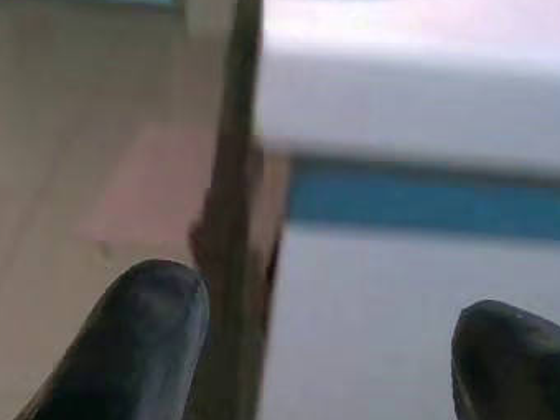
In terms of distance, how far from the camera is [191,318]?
0.299 feet

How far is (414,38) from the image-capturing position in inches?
8.35

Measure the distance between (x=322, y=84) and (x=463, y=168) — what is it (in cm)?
5.9

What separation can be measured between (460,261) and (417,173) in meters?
0.049

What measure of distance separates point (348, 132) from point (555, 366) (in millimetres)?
146

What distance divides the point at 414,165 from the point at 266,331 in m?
0.110

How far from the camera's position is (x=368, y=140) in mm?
216

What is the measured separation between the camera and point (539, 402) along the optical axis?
2.88 inches

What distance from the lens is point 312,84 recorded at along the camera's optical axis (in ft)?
0.682

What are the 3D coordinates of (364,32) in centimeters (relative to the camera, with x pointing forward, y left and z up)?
(21.3, -2.6, 5.4)

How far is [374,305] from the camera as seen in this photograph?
0.923 feet

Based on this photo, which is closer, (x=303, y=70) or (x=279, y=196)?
(x=303, y=70)

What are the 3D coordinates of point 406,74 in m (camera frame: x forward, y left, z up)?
(0.206, -0.038, 0.040)

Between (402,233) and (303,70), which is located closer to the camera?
(303,70)

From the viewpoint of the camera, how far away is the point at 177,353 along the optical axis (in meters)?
0.083

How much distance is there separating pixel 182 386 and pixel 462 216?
0.606 feet

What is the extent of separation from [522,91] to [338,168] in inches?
2.58

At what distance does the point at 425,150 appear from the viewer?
0.720 ft

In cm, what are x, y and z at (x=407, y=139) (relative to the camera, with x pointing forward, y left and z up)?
(21.7, -4.0, 2.2)

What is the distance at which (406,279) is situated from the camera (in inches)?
10.71
